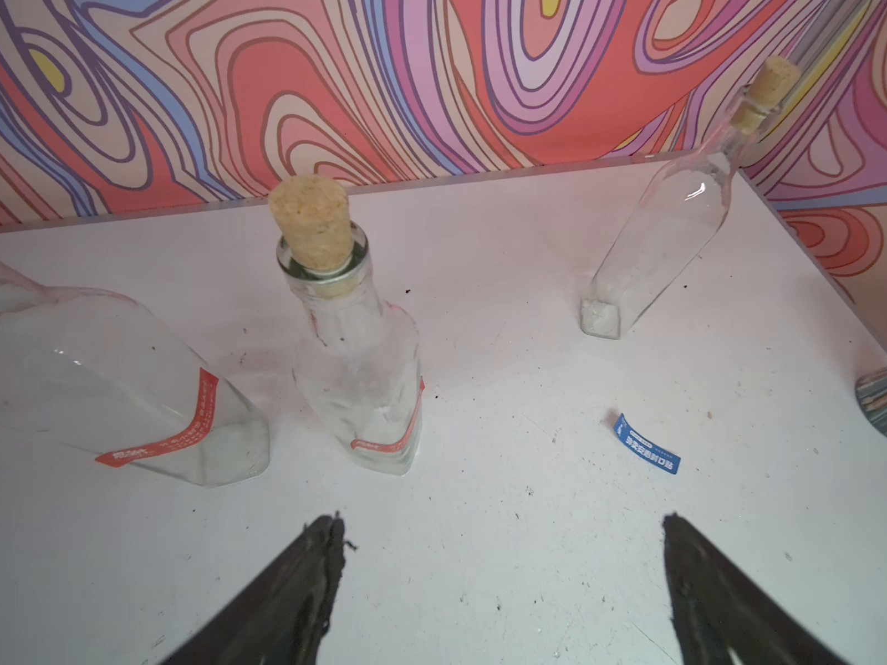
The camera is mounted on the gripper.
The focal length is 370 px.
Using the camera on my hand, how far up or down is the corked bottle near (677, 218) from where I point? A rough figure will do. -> up by 26 mm
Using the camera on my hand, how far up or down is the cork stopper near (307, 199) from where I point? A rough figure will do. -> up by 69 mm
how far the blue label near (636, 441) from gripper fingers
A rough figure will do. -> 336 mm
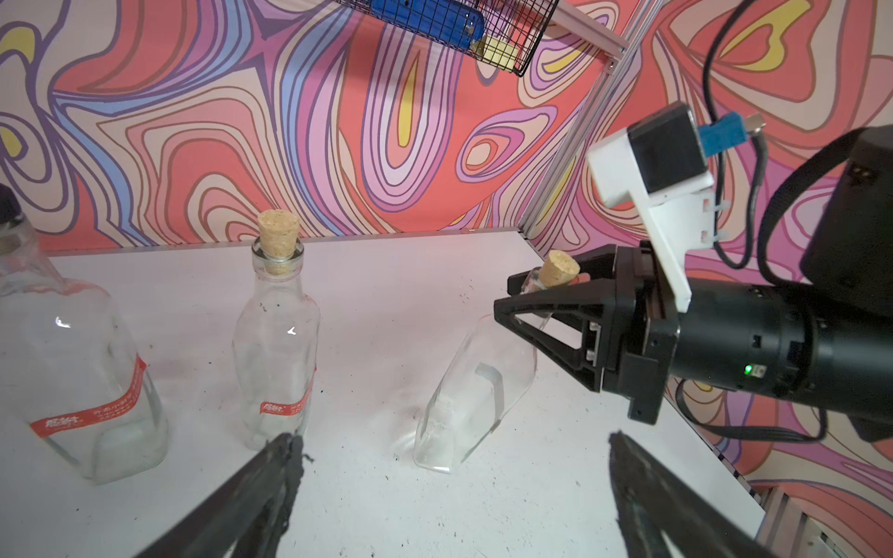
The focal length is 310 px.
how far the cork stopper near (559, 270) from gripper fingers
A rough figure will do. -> 137 mm
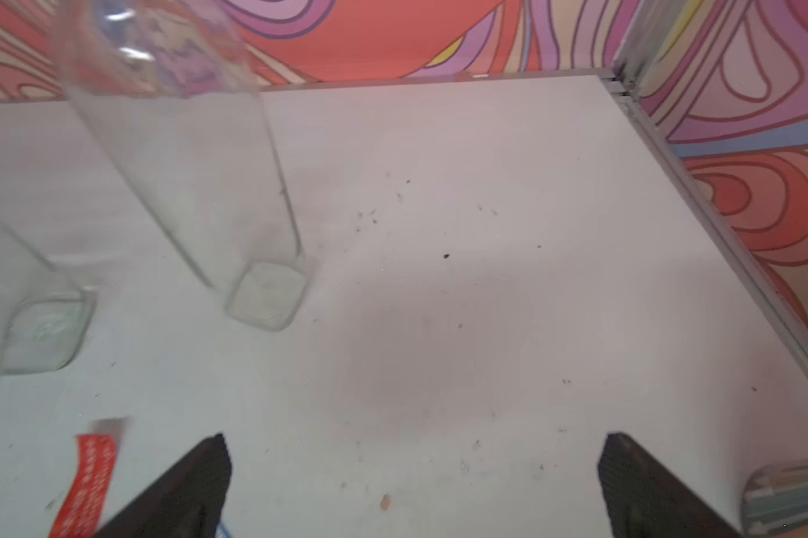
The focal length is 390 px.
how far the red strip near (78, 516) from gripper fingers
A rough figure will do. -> 245 mm
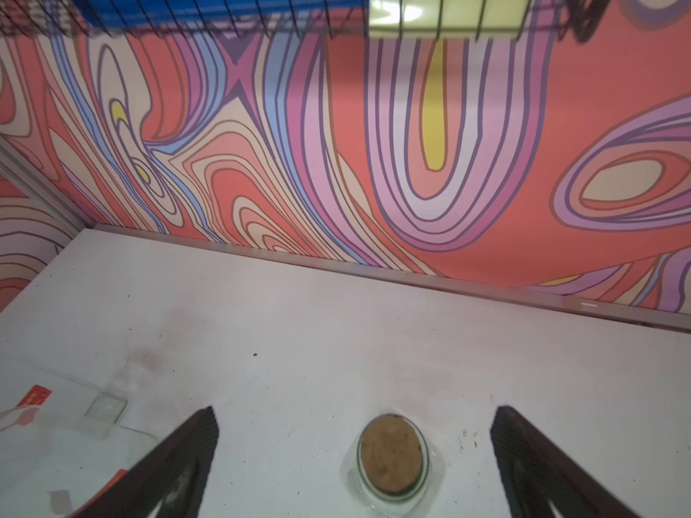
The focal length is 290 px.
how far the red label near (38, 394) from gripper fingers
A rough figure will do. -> 404 mm
